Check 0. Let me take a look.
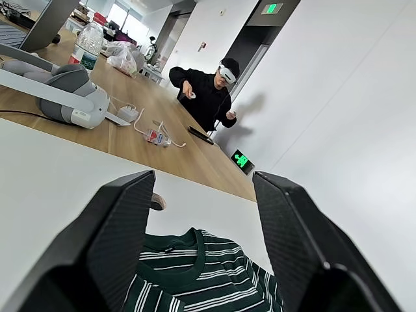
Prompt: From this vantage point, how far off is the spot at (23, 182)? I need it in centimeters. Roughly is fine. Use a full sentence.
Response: From the viewpoint of this photo, the spot at (23, 182) is 24 centimetres away.

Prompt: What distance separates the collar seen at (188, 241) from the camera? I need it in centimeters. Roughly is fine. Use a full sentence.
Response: The collar seen at (188, 241) appears at a camera distance of 32 centimetres.

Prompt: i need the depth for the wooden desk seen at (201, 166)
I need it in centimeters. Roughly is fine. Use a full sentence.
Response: The wooden desk seen at (201, 166) lies at roughly 69 centimetres from the camera.

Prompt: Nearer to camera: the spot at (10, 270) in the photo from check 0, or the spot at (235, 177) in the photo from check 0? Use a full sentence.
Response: Measured from the camera, the closer of the spot at (10, 270) in the photo from check 0 and the spot at (235, 177) in the photo from check 0 is the spot at (10, 270) in the photo from check 0.

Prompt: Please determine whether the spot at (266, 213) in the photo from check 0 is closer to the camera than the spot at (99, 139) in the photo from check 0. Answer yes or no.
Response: yes

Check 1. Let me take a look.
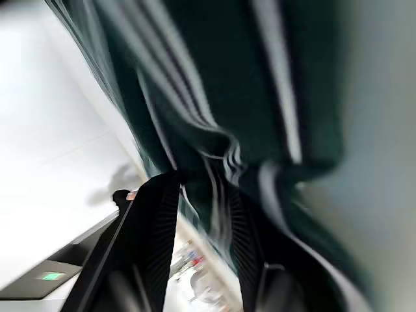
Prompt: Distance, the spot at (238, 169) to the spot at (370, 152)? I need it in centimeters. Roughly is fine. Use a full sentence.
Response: Taking depth into account, the spot at (238, 169) and the spot at (370, 152) are 4 centimetres apart.

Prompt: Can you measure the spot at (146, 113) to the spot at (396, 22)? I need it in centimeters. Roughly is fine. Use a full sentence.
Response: From the spot at (146, 113) to the spot at (396, 22) it is 9 centimetres.

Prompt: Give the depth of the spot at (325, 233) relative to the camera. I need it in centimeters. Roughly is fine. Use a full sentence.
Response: The spot at (325, 233) has a depth from the camera of 6 centimetres.

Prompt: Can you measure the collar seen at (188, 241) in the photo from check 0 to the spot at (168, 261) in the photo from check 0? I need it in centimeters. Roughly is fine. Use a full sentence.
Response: From the collar seen at (188, 241) in the photo from check 0 to the spot at (168, 261) in the photo from check 0 it is 6 centimetres.

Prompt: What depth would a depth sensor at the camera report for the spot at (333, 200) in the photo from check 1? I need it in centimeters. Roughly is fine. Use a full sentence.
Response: The depth at the spot at (333, 200) in the photo from check 1 is 5 centimetres.

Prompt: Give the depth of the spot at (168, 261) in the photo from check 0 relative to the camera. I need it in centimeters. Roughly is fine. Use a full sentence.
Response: Seen from the camera, the spot at (168, 261) in the photo from check 0 lies at a depth of 27 centimetres.

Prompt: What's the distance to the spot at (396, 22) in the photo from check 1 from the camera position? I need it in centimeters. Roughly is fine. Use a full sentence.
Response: The distance from the camera to the spot at (396, 22) in the photo from check 1 is 3 centimetres.

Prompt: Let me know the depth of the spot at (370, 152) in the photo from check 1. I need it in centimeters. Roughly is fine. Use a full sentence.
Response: The spot at (370, 152) in the photo from check 1 appears at a camera distance of 4 centimetres.

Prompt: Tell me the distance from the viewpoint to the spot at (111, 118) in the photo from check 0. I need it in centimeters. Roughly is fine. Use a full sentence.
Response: In camera coordinates, the spot at (111, 118) in the photo from check 0 has a depth of 55 centimetres.

